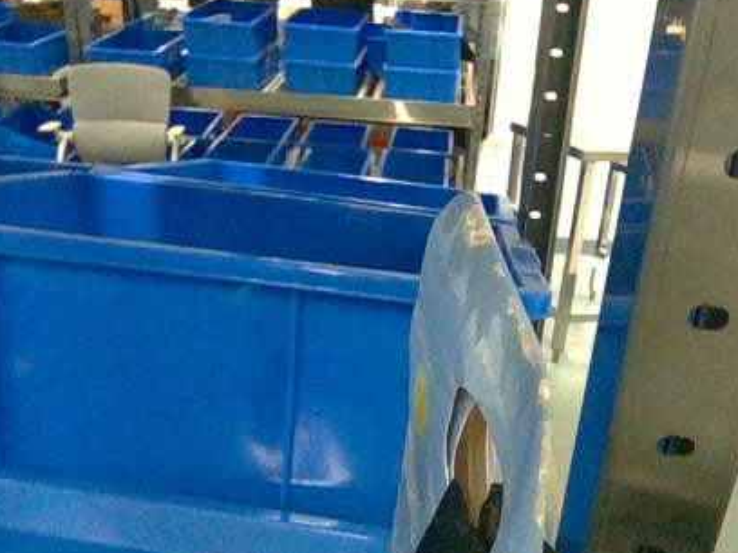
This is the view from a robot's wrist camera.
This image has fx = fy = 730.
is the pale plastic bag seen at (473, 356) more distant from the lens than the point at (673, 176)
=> No.
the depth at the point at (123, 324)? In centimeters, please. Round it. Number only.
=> 43
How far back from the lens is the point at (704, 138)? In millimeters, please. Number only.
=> 208
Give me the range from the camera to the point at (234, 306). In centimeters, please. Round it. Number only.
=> 42
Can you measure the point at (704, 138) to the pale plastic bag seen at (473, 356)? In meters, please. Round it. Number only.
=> 0.14
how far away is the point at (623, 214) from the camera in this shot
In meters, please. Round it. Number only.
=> 0.25
